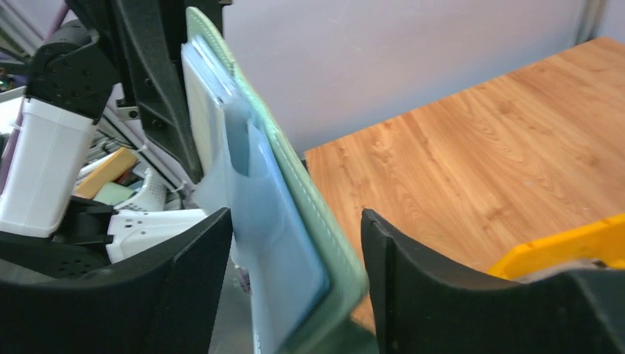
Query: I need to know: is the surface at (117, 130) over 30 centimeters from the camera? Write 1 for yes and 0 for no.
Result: 1
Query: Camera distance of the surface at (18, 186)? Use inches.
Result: 12.4 inches.
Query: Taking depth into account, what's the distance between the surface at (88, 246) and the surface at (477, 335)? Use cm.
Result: 45.2 centimeters.
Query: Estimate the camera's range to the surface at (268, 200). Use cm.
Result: 10.7 centimeters.
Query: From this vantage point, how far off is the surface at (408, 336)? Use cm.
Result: 8.0 centimeters.
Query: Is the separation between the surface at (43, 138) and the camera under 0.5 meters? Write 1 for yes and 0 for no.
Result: 1
